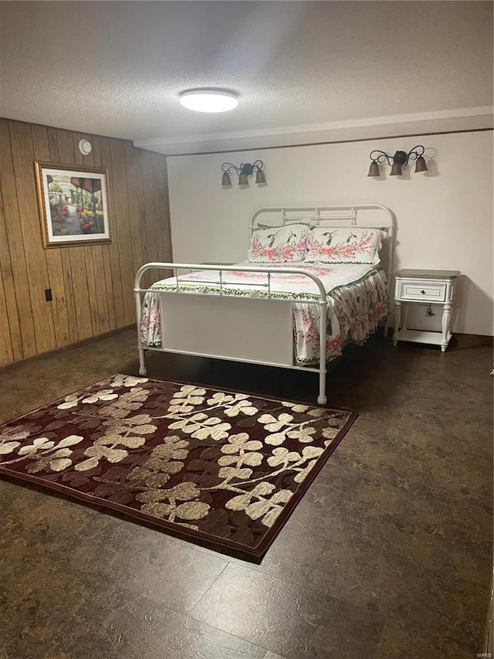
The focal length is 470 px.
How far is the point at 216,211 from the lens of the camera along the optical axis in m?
5.54

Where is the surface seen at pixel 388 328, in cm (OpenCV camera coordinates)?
(149, -1, 495)

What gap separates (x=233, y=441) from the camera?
267cm

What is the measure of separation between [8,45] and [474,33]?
2.14 m

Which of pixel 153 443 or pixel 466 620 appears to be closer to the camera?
pixel 466 620

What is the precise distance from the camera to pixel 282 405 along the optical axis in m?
3.12

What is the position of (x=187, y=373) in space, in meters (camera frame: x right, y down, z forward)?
(-0.48, 0.35, 3.80)

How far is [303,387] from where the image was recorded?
3.46 m

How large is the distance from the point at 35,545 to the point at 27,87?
2.61 meters

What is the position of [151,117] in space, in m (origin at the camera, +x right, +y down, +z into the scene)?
(-0.77, -1.72, 3.82)

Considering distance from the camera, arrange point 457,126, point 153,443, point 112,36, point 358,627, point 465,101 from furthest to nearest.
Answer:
point 457,126
point 465,101
point 153,443
point 112,36
point 358,627

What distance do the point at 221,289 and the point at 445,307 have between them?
2.12 m

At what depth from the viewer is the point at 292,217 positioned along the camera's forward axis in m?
5.11

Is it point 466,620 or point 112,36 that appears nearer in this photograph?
point 466,620

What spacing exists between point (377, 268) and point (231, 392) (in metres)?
1.99

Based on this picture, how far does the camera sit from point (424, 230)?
4.57m

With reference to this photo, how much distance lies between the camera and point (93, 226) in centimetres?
471

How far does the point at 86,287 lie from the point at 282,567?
3669 millimetres

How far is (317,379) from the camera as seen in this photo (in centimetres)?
362

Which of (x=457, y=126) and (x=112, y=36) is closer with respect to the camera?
(x=112, y=36)

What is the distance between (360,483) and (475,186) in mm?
3273

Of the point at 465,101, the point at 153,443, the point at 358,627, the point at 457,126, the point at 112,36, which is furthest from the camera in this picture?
the point at 457,126

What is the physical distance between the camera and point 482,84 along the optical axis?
2.98 meters
